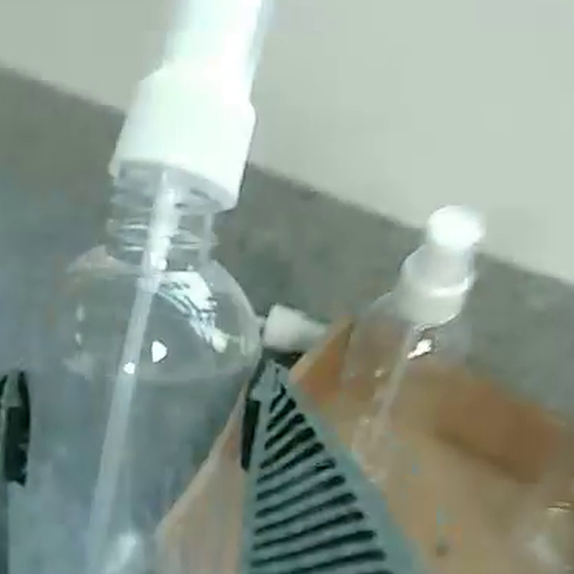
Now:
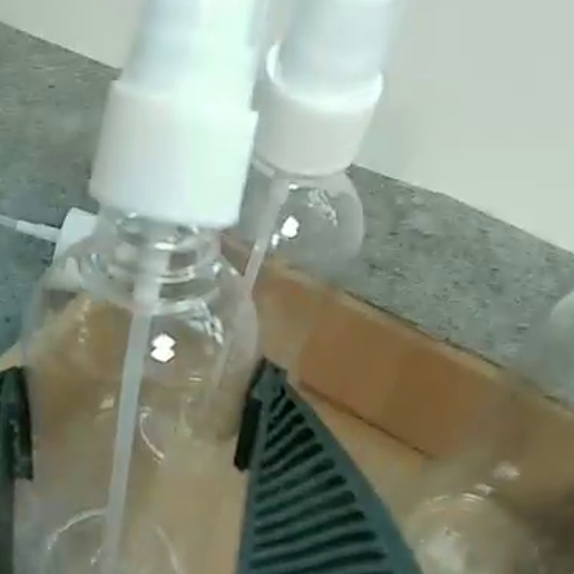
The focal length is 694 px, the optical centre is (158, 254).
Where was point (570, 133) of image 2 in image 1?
out of view
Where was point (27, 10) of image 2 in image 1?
hidden
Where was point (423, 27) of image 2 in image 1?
[531, 157]
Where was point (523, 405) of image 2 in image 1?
out of view
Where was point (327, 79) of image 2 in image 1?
[439, 282]
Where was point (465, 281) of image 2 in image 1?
[569, 351]
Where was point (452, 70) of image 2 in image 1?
[557, 188]
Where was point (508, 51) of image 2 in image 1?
out of view
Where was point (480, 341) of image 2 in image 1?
out of view
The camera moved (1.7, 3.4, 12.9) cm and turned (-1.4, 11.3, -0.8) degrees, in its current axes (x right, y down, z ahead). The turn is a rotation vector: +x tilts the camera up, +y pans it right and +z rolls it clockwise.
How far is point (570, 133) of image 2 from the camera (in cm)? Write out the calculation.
In image 1: out of view, so can't triangulate
Depth by eye ≈ 28.7 cm
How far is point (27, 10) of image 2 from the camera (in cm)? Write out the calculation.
In image 1: hidden, so can't triangulate
Depth by eye ≈ 38.7 cm
